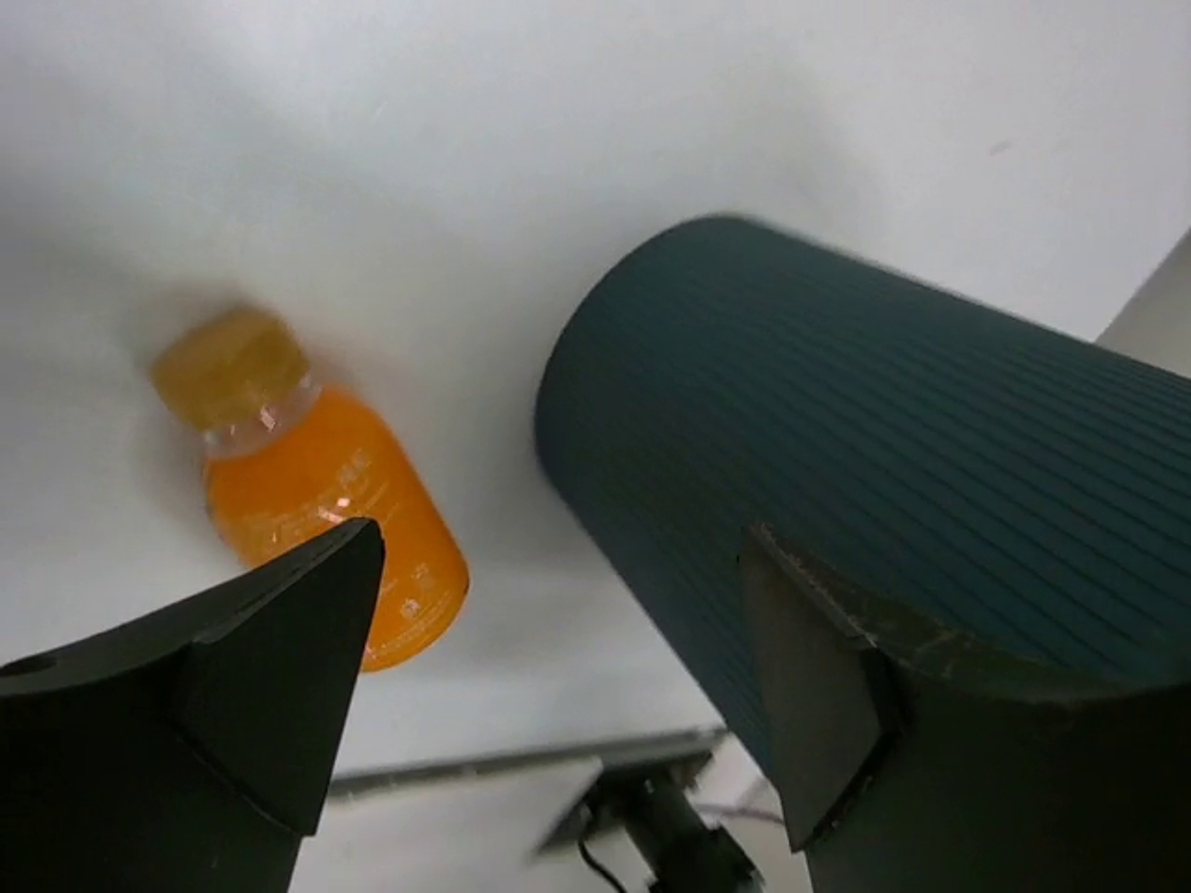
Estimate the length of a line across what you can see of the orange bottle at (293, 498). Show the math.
Real size ≈ 5.7 cm
Edges: (229, 544), (389, 432)
Size in pixels = √((389 - 229)² + (544 - 432)²) = 195 px
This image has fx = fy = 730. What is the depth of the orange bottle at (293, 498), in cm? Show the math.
Distance = focal length × real size / size in pixels = 730 × 5.7 / 195 = 21.3 cm
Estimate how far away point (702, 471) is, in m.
0.24
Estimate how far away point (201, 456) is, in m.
0.25
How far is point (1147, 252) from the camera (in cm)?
64.1
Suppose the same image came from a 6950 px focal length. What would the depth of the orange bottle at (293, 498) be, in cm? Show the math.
Distance = focal length × real size / size in pixels = 6950 × 5.7 / 195 = 203.2 cm
